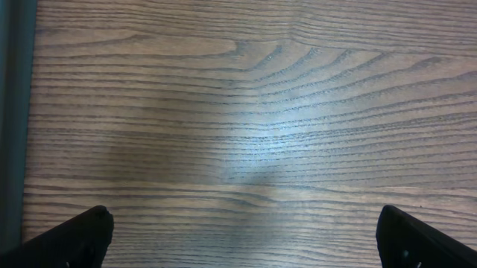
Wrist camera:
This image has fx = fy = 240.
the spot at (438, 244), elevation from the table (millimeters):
140
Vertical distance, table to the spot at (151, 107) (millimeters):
0
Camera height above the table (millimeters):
203
